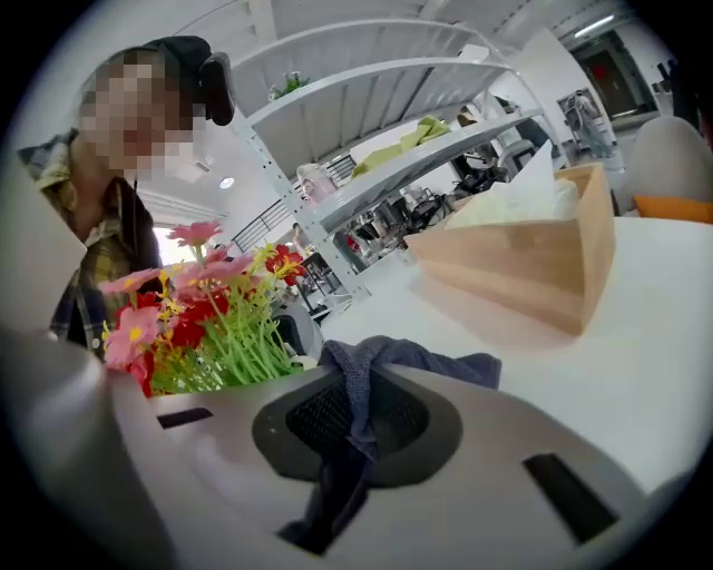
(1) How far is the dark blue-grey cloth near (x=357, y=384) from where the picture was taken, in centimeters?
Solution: 8.8
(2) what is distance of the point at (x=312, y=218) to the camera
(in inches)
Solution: 18.4
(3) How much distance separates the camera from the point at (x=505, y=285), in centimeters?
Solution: 11.5
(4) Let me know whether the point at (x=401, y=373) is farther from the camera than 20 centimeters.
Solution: no
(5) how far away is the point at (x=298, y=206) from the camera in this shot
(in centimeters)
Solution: 45.7
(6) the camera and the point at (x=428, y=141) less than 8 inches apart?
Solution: no
